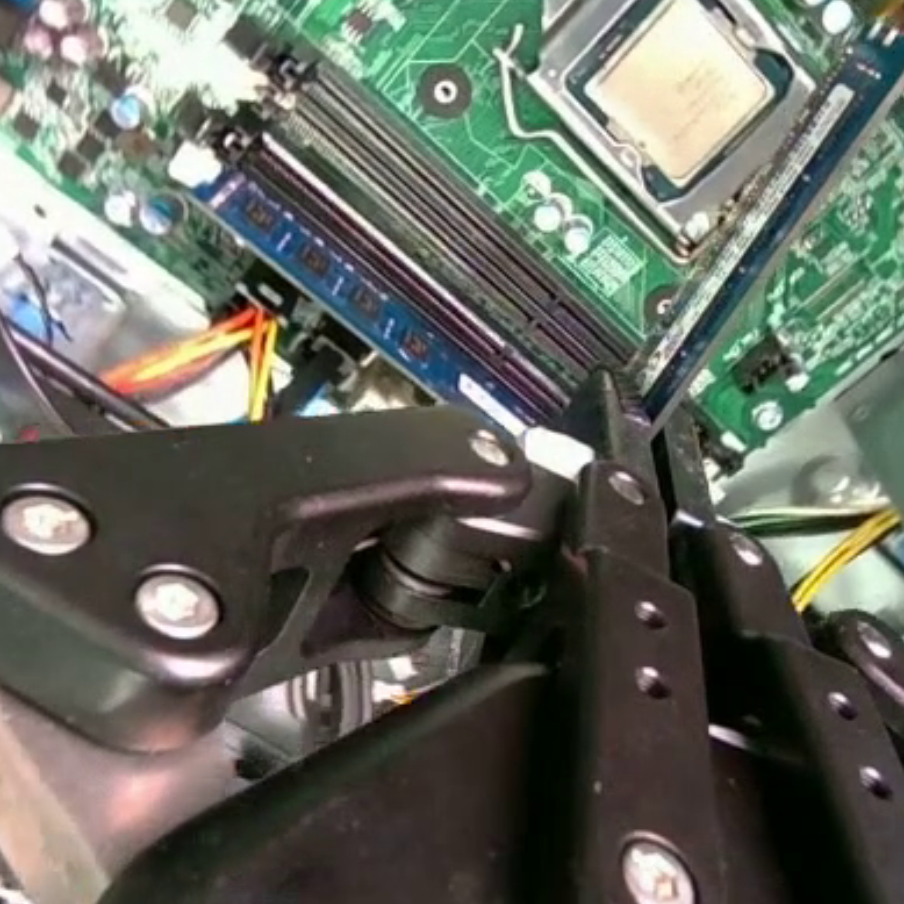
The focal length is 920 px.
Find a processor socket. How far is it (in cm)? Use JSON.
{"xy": [665, 70], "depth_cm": 20.2}
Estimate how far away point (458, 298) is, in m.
0.233
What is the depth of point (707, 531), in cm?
13.5
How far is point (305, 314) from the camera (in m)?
0.222
